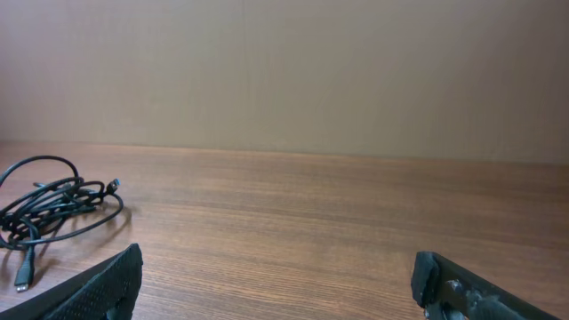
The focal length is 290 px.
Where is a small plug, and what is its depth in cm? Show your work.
Pixel: (24, 276)
Edges: (21, 291), (32, 246)
Apparent span = √((32 − 21)² + (291 − 246)²) = 46 px
Physical span ≈ 5.3 cm
Distance from the camera = focal length × physical span ÷ apparent span = 290 × 5.3 ÷ 46 = 33.4 cm
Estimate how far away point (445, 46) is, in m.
0.51
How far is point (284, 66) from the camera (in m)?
0.58
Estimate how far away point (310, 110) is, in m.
0.61
